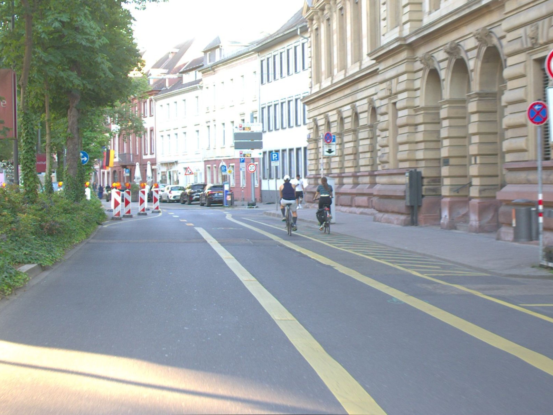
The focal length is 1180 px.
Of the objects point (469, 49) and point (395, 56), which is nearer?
point (469, 49)

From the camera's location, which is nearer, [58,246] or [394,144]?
[58,246]

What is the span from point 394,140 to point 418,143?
10.6 feet

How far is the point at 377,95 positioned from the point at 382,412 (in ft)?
131

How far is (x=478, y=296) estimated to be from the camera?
15.7 m

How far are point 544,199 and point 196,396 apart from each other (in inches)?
696

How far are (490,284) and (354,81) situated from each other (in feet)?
113

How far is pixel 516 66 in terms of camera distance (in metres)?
27.7

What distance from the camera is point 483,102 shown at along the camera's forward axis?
3045cm

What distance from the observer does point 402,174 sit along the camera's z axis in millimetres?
38750

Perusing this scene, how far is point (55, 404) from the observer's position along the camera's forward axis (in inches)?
316

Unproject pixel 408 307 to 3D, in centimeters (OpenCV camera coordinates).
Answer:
(159, 120, 1431)

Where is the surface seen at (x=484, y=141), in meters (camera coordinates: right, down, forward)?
(5.37, -1.68, 30.56)

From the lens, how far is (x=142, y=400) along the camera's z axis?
818 centimetres

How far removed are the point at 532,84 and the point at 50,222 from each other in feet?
35.5

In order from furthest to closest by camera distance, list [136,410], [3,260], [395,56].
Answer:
[395,56] > [3,260] > [136,410]

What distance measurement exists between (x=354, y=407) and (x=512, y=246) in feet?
56.8

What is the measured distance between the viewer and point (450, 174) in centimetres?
3571

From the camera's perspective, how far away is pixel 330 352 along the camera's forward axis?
10.6 metres

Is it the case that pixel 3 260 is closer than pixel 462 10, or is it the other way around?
pixel 3 260

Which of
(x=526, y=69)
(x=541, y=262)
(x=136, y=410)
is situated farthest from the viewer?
(x=526, y=69)

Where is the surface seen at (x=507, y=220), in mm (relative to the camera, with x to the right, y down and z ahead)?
(5887, 319, 30191)

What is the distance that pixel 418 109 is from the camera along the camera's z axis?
36720 mm
